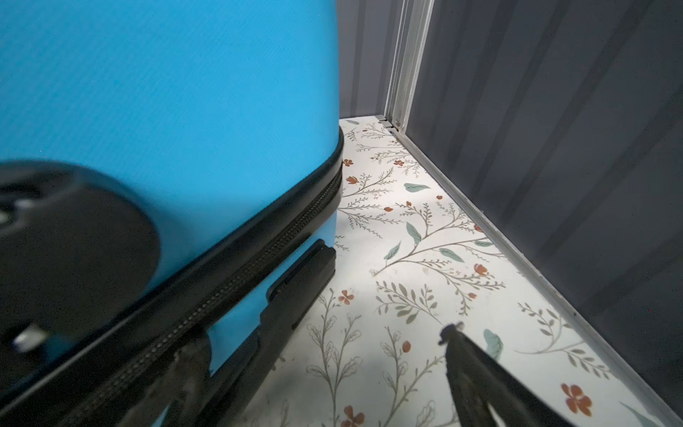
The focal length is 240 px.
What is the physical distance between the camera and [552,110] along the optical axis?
0.777 feet

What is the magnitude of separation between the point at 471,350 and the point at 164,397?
9.4cm

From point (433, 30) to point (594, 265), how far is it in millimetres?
362

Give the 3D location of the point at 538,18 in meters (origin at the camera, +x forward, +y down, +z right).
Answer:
(0.236, -0.176, 0.207)

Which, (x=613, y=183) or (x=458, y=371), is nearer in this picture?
(x=458, y=371)

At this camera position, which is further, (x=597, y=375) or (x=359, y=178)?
(x=359, y=178)

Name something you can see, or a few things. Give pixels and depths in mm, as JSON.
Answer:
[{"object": "luggage", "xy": [166, 111], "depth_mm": 68}]

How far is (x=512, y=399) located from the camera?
0.061 metres

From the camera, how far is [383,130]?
0.415m

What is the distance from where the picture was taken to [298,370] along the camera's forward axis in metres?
0.164

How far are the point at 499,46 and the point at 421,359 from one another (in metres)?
0.325

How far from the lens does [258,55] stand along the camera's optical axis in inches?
3.11

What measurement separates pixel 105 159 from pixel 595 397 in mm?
278

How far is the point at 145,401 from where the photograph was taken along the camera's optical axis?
62 millimetres

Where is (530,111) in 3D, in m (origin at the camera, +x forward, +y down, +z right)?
(0.257, -0.098, 0.217)

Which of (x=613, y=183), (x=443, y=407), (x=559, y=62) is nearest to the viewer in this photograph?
(x=443, y=407)

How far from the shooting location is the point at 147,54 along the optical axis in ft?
0.200

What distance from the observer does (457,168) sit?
1.223 ft
